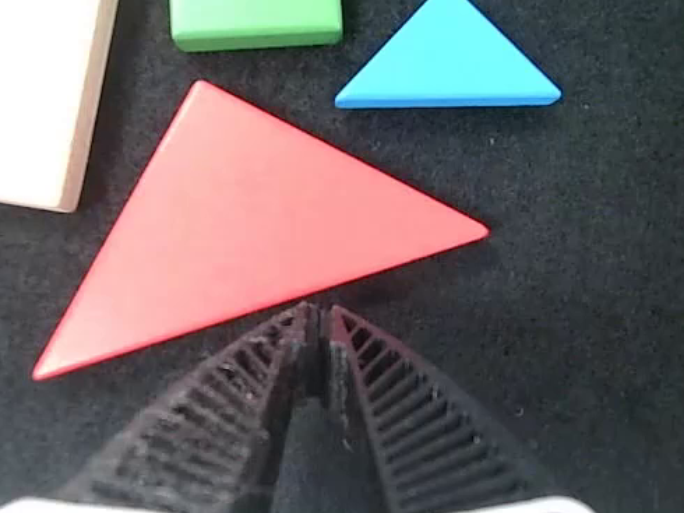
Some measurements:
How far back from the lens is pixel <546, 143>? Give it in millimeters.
~137 mm.
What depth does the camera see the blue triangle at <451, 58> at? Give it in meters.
~0.13 m.
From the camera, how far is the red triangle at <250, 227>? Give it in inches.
~5 in.
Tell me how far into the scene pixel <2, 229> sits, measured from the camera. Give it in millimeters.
~136 mm.
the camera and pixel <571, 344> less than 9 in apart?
Yep.
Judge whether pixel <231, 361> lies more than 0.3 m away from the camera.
Nope.
